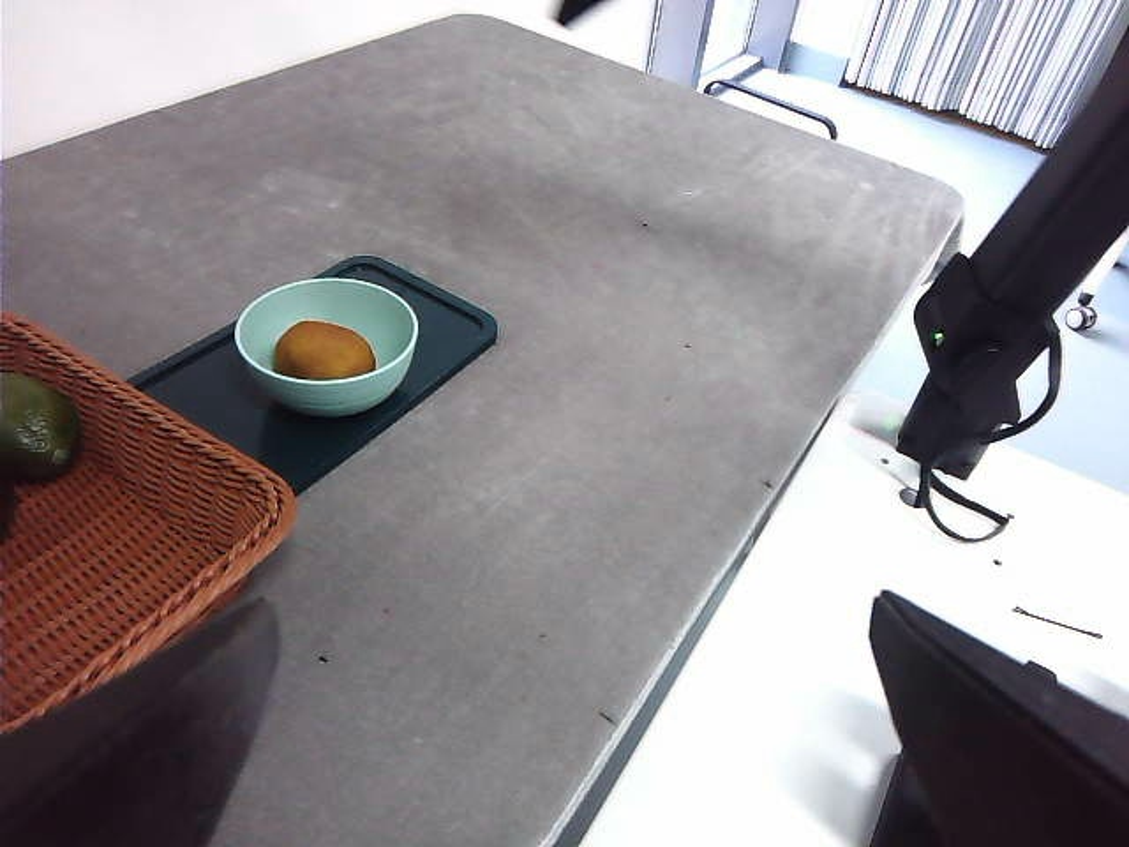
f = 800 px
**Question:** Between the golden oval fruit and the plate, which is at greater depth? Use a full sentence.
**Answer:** Looking at the golden oval fruit and the plate, the one further back is the plate.

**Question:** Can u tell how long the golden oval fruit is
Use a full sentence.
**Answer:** The length of the golden oval fruit is about 2.6 inches.

